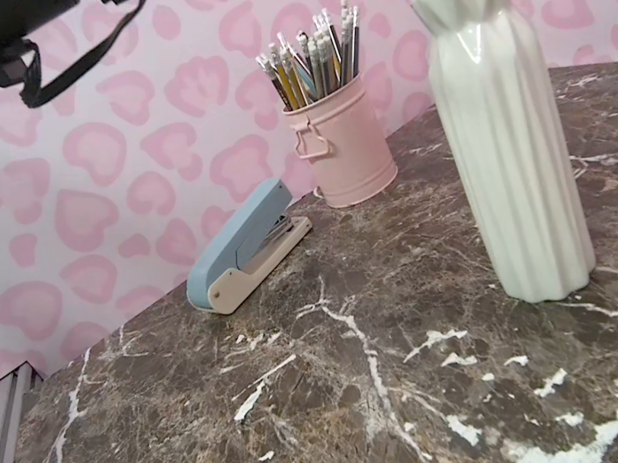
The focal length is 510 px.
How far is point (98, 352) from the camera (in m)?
0.56
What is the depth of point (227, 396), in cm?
38.5
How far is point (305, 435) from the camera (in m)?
0.31
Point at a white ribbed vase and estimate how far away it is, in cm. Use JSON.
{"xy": [487, 61], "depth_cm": 25.2}
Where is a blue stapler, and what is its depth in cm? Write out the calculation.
Position in the image: (258, 236)
Opposite edges: (196, 306), (291, 199)
Span in pixels = √((291 − 196)² + (306 − 199)²) = 143 px
True span ≈ 14.4 cm
Depth = focal length × true span ÷ span in pixels = 510 × 14.4 ÷ 143 = 51.4 cm
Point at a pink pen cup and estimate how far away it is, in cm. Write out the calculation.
Position in the image: (339, 131)
Opposite edges: (321, 100), (368, 197)
Span in pixels = √((368 − 321)² + (197 − 100)²) = 108 px
True span ≈ 11.0 cm
Depth = focal length × true span ÷ span in pixels = 510 × 11.0 ÷ 108 = 51.9 cm
